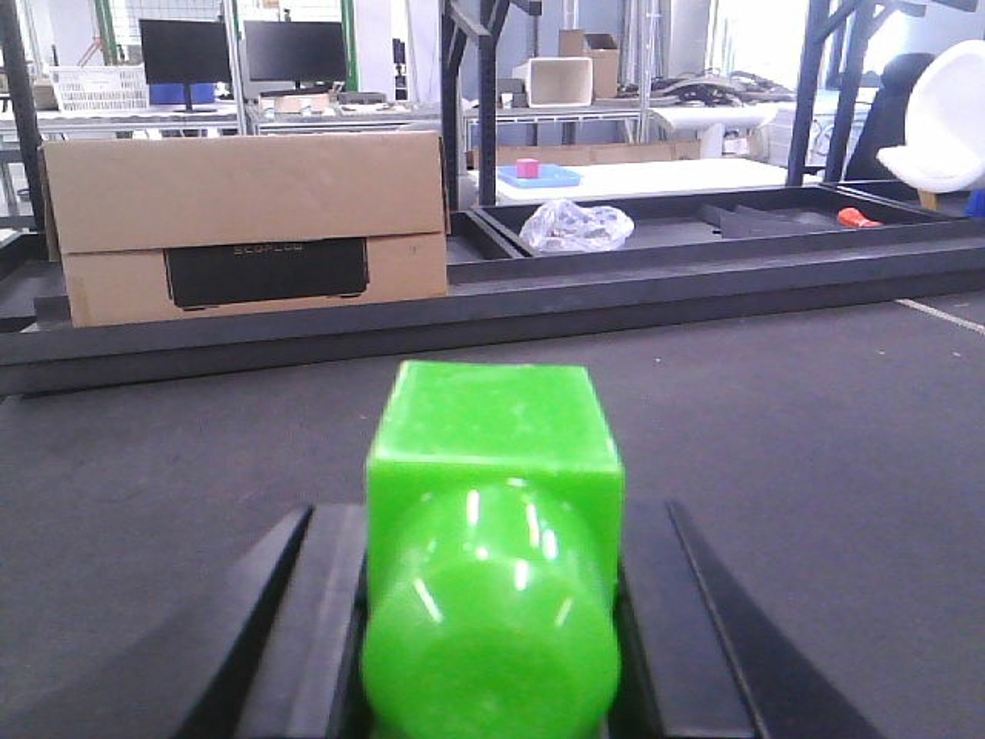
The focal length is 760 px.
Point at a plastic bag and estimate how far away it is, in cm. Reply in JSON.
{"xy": [562, 227], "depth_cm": 172.3}
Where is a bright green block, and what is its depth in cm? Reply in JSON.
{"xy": [494, 470], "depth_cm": 8.8}
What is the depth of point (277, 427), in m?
0.802
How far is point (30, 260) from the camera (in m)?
1.537
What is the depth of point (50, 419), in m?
0.829
